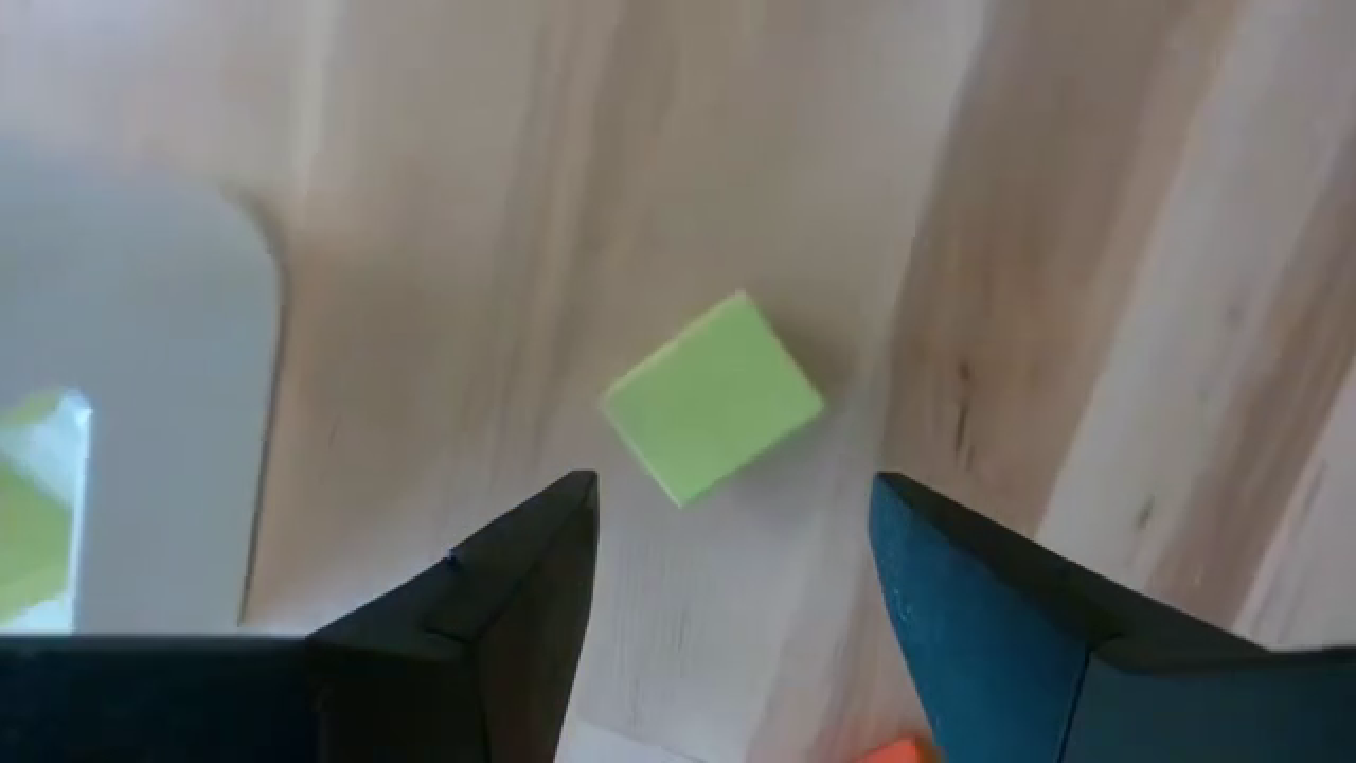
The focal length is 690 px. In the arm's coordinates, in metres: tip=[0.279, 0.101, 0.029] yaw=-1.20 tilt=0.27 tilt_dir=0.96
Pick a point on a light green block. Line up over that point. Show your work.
Light green block: at (717, 395)
Where the gripper would land: (755, 466)
Offset right in the image: about -0.008 m
Offset up in the image: about 0.015 m
Image right, in the arm's axes = (cos(yaw), sin(yaw)) = (cos(-1.20), sin(-1.20)) = (0.362, -0.932)
Image up, in the arm's axes = (-sin(yaw), cos(yaw)) = (0.932, 0.362)
Move = offset right * image right + offset up * image up = -0.008 * (0.362, -0.932) + 0.015 * (0.932, 0.362) = (0.011, 0.013) m
Target = tip + move = (0.279, 0.101) + (0.011, 0.013) = (0.290, 0.114) m
Distance to move = sqrt(0.011^2 + 0.013^2) = 0.017 m
Lined up already (within 0.02 m)? 0.017 < 0.02, so yes
